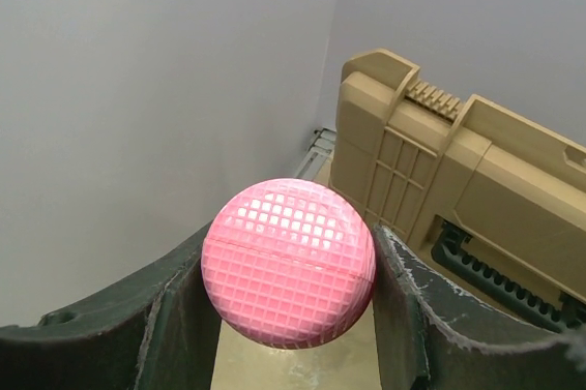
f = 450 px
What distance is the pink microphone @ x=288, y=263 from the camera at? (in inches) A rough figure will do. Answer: The pink microphone @ x=288, y=263 sits about 4 in away.
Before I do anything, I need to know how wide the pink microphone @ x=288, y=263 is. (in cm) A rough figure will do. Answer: Just about 4 cm.
